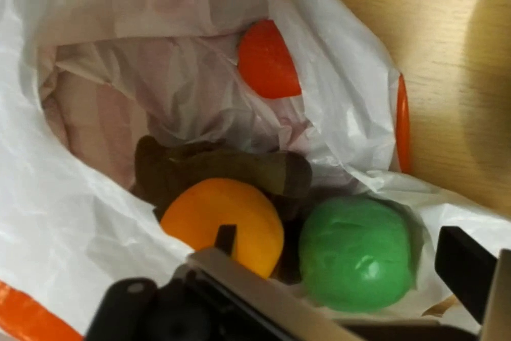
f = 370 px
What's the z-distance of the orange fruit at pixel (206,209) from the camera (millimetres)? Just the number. 206
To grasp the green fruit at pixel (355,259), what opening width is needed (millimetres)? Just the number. 71
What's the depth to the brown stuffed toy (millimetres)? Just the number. 241
